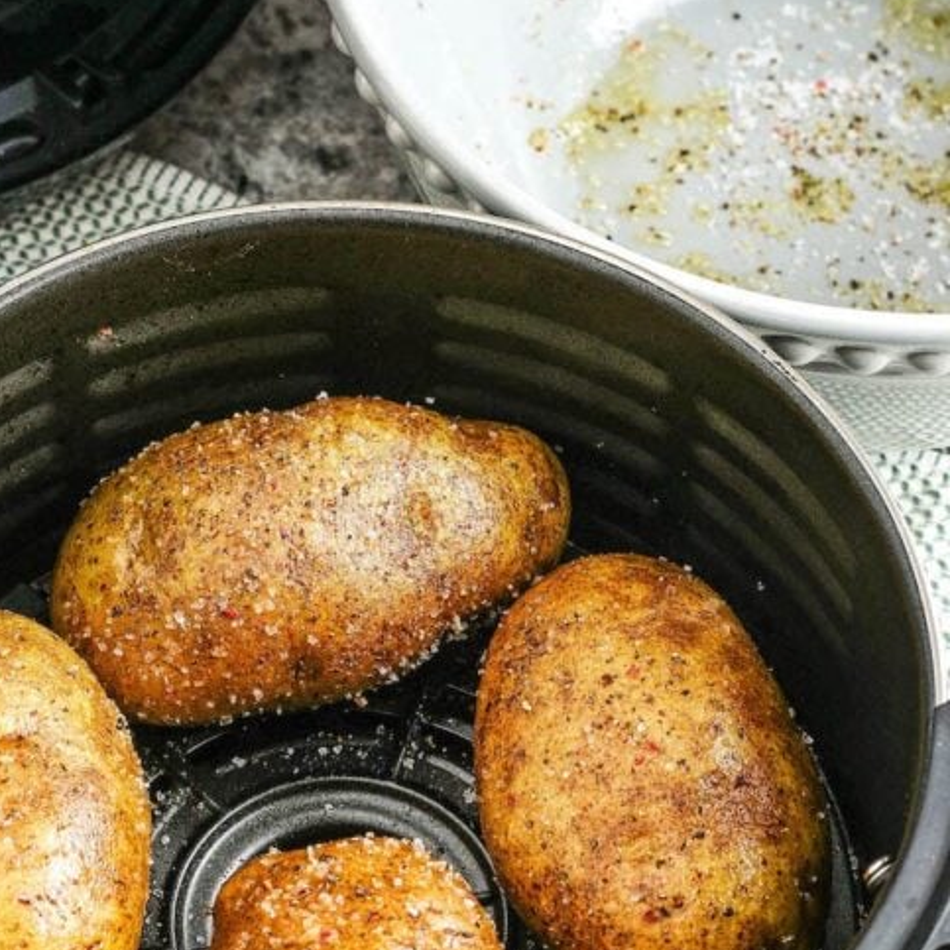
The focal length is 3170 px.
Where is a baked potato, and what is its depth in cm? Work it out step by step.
Pixel: (299, 555)
Edge pixels: (56, 622), (563, 480)
Size in pixels = sqrt((563 - 56)**2 + (622 - 480)**2) = 527 px
Physical size ~ 11.2 cm
Depth = focal length * physical size / size in pixels = 3170 * 11.2 / 527 = 67.4 cm
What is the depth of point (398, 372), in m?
0.715
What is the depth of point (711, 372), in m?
0.663
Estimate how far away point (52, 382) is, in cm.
68.6
